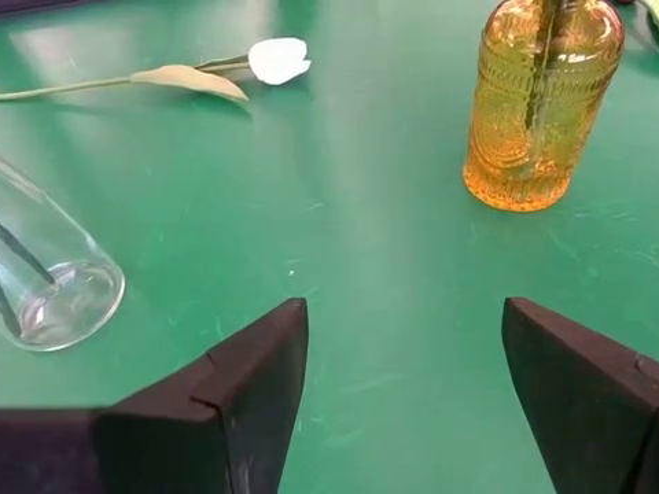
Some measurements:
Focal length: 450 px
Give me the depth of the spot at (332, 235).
Close to 25.8 cm.
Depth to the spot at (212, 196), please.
It's about 29.1 cm away.
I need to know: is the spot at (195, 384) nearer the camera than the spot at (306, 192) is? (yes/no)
Yes
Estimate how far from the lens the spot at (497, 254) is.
It's 23.6 cm away.
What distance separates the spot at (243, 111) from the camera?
Maybe 34.5 cm.
